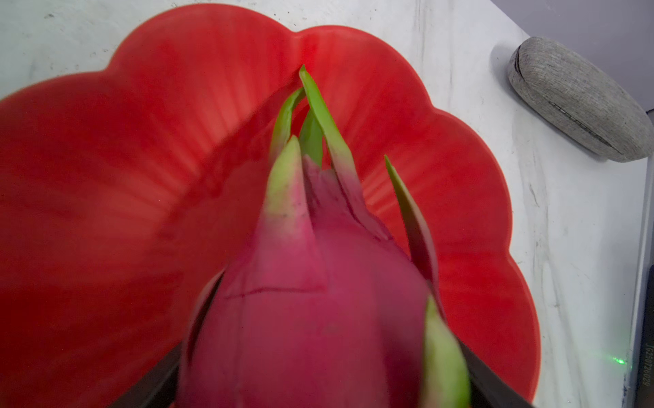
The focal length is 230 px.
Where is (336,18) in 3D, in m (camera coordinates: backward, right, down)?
(-0.199, 0.011, -0.149)

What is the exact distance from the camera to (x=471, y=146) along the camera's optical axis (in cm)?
13.7

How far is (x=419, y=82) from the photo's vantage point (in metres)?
0.14

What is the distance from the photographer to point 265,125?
0.482ft

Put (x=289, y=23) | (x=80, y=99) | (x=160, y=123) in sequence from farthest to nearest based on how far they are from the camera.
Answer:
(x=289, y=23)
(x=160, y=123)
(x=80, y=99)

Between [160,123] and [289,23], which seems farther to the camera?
[289,23]

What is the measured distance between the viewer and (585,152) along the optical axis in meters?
0.25

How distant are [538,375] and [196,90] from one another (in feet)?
0.73

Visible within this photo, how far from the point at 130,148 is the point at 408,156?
0.15 metres

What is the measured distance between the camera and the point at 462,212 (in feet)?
0.47

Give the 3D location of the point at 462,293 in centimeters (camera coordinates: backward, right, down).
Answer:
(-13.8, 8.3, 5.2)

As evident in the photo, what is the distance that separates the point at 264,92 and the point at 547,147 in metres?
0.28

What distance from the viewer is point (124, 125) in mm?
107

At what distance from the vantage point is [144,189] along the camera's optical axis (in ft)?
0.40

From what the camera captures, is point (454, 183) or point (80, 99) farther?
point (454, 183)

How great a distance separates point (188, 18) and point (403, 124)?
126 mm

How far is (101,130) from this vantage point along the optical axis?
0.10m
